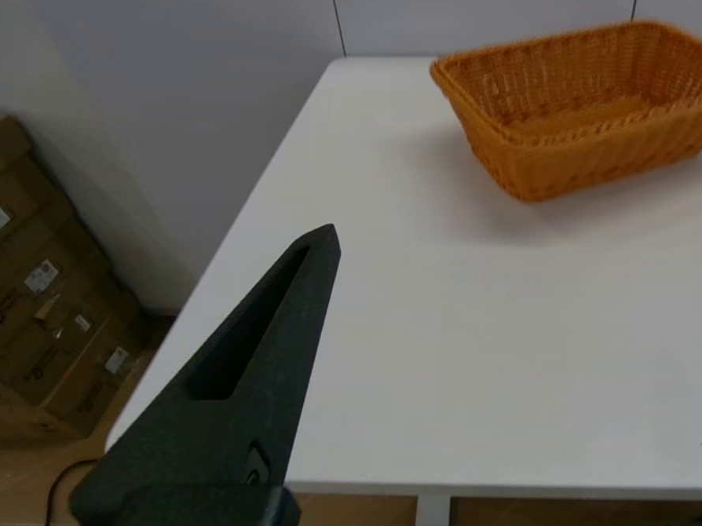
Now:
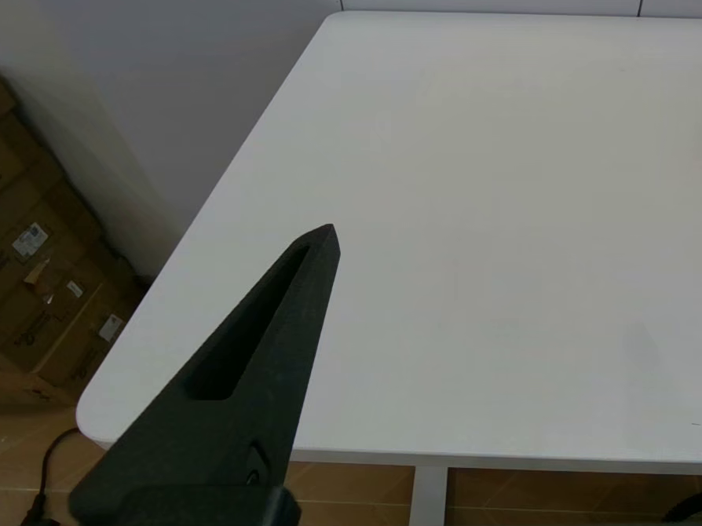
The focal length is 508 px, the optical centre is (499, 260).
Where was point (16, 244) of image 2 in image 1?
[27, 281]
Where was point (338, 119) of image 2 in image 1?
[342, 162]
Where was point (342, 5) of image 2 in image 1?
[345, 52]
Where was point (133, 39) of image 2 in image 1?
[146, 85]
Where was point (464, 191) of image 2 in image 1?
[462, 230]
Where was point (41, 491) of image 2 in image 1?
[46, 525]
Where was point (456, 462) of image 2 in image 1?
[458, 489]
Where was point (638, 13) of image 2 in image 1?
hidden
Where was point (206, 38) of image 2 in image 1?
[214, 82]
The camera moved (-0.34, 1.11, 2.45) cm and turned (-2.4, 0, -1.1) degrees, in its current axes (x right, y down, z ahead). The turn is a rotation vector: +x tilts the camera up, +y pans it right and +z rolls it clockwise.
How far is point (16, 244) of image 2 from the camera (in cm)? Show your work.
In image 1: (27, 281)
Lens distortion: small
With the camera's turn undone = (27, 281) rotated by (2.4, 0, 1.1) degrees = (27, 251)
Disparity in x = 27 - 16 = 11 px
Pixels from centre = 27 - 499 = -472 px
Depth = (focal length * move right - pixels from centre * move ahead) / disparity = (508 * (-0.34) - (-472) * 2.45) / 11 = (-172.72 - (-1156.4)) / 11 = 983.68 / 11 = 89.4 cm
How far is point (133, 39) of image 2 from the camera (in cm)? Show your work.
In image 1: (146, 85)
Lens distortion: small
With the camera's turn undone = (146, 85) rotated by (2.4, 0, 1.1) degrees = (144, 54)
Disparity in y = 54 - 39 = 15 px
Pixels from centre = 54 - 260 = -206 px
Depth = (focal length * move down - pixels from centre * move ahead) / disparity = (508 * 1.11 - (-206) * 2.45) / 15 = (563.88 - (-504.7)) / 15 = 1068.58 / 15 = 71.2 cm
